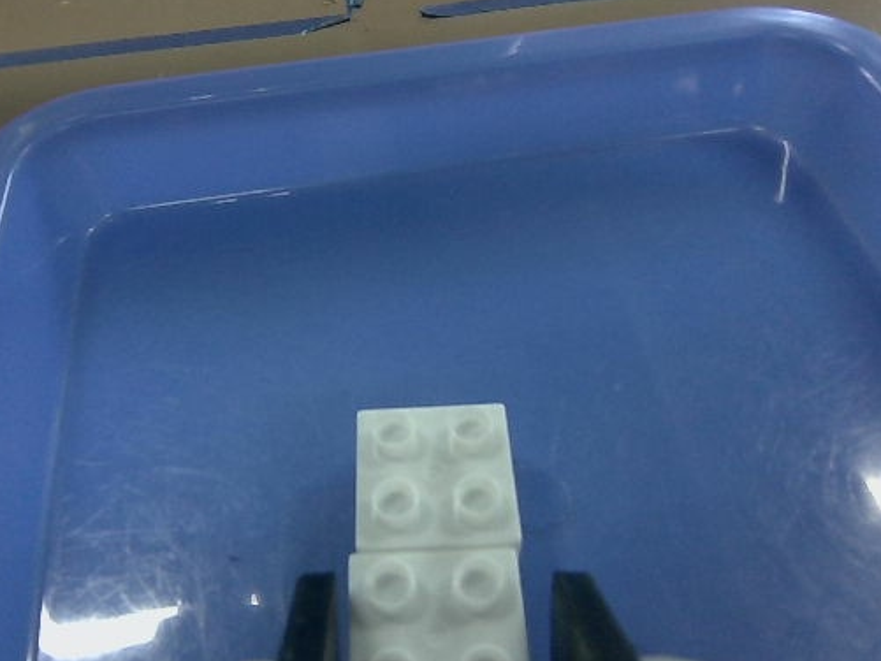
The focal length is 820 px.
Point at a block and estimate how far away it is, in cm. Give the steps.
Location: (436, 489)
Edge pixels: (357, 479), (512, 475)
Size in the image = sqrt((512 - 357)^2 + (479 - 475)^2) = 155 px
Actual size ≈ 3.2 cm
Depth = focal length * actual size / size in the image = 820 * 3.2 / 155 = 16.9 cm
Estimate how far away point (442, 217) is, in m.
0.247
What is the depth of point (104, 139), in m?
0.241
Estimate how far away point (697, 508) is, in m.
0.182
